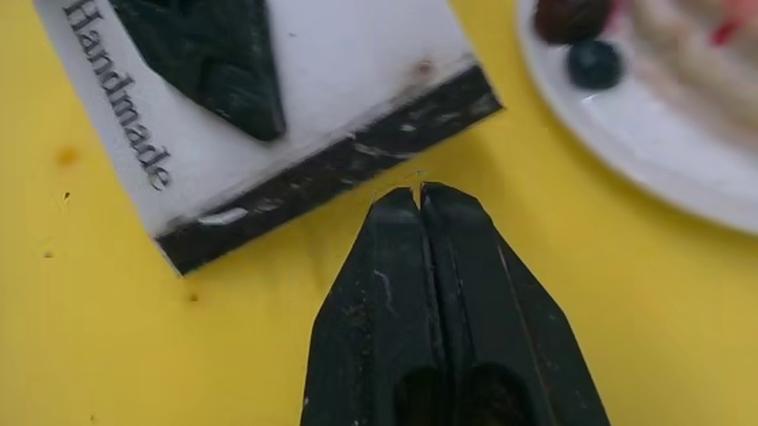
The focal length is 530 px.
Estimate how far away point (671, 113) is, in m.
0.127
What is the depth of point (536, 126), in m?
0.141
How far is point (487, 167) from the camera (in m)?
0.135
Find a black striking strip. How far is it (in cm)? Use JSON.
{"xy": [460, 102], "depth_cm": 9.8}
